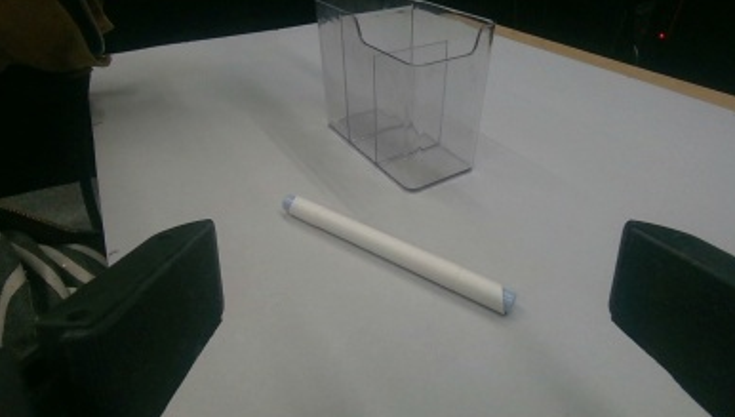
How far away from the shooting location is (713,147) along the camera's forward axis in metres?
0.322

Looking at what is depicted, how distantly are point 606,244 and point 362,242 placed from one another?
14.0 cm

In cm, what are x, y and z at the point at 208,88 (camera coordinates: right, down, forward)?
(-16.8, -12.7, 43.7)

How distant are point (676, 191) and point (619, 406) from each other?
18.2 centimetres

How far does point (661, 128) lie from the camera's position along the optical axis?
0.348 m

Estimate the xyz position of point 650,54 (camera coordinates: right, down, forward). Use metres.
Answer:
(1.222, -0.667, 1.763)

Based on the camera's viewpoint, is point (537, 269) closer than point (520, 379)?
No

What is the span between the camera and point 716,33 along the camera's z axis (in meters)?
1.555

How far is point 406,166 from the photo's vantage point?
0.271 metres

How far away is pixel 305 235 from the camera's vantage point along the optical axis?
0.248 m

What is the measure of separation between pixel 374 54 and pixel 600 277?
0.180 meters

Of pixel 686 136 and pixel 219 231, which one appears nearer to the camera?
pixel 219 231

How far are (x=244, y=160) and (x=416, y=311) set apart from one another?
7.30 inches

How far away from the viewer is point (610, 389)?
167 millimetres

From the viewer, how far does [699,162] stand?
304 mm

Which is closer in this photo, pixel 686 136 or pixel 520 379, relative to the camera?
pixel 520 379

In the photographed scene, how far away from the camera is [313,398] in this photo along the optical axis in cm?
16.7
